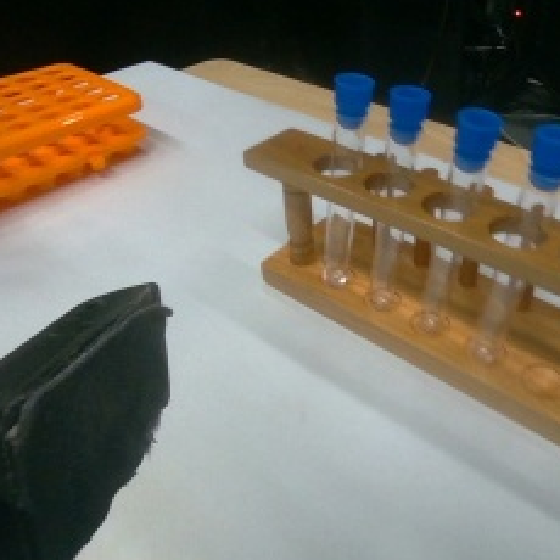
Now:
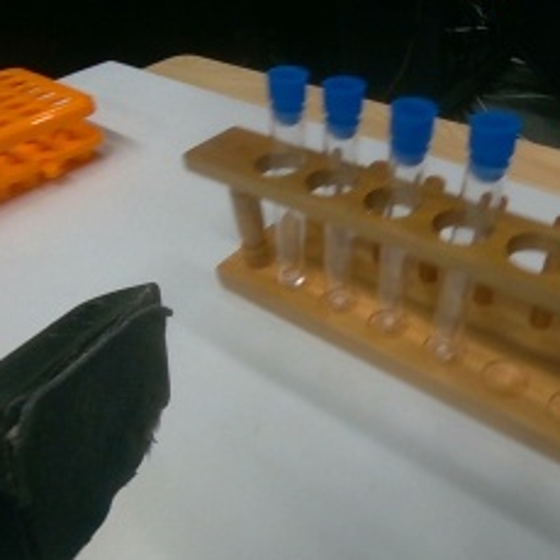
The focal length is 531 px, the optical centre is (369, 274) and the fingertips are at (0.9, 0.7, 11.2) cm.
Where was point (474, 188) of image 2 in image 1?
[531, 196]
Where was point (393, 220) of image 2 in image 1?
[448, 223]
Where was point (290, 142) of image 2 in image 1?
[349, 145]
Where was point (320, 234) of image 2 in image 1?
[369, 236]
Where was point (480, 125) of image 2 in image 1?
[545, 136]
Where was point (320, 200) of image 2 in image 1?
[378, 201]
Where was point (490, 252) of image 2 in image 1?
[545, 256]
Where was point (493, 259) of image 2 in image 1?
[548, 263]
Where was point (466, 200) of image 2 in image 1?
[522, 208]
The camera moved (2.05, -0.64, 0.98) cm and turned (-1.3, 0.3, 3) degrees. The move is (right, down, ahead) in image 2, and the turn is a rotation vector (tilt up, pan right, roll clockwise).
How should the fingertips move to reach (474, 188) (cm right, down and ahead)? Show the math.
Match in image 1: (531, 196)
Lens distortion: small
Without the rotation = (531, 196) rotated by (1.3, -0.3, -3) degrees = (524, 175)
Disparity in x = 524 - 474 = 50 px
Pixels from centre = 524 - 369 = 155 px
Depth = (focal length × move right - pixels from centre × move ahead) / disparity = (531 × 2.05 - 155 × 0.98) / 50 = (1088.55 - 151.9) / 50 = 936.65 / 50 = 18.7 cm
Right of the camera = (x - centre x) × depth / focal length = (474 - 369) × 18.7 / 531 = 3.7 cm
Down from the camera = (y - centre y) × depth / focal length = (188 - 274) × 18.7 / 531 = -3.0 cm
Offset = (right, down, depth) - fingertips = (3.7, -3.0, 18.7) - (0.9, 0.7, 11.2) = (2.8, -3.7, 7.5) cm
Between the fingers? no
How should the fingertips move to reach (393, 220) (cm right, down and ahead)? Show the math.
Match in image 1: (448, 223)
Lens distortion: small
Without the rotation = (448, 223) rotated by (1.3, -0.3, -3) degrees = (442, 207)
Disparity in x = 442 - 393 = 49 px
Pixels from centre = 442 - 369 = 73 px
Depth = (focal length × move right - pixels from centre × move ahead) / disparity = (531 × 2.05 - 73 × 0.98) / 49 = (1088.55 - 71.54) / 49 = 1017.01 / 49 = 20.8 cm
Right of the camera = (x - centre x) × depth / focal length = (393 - 369) × 20.8 / 531 = 0.9 cm
Down from the camera = (y - centre y) × depth / focal length = (220 - 274) × 20.8 / 531 = -2.1 cm
Offset = (right, down, depth) - fingertips = (0.9, -2.1, 20.8) - (0.9, 0.7, 11.2) = (0.0, -2.8, 9.6) cm
Between the fingers? no
